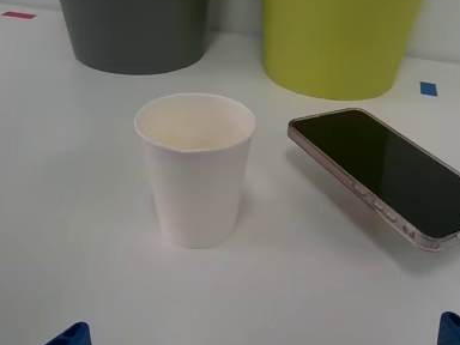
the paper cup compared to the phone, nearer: paper cup
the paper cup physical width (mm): 58
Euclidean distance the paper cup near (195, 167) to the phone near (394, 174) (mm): 148
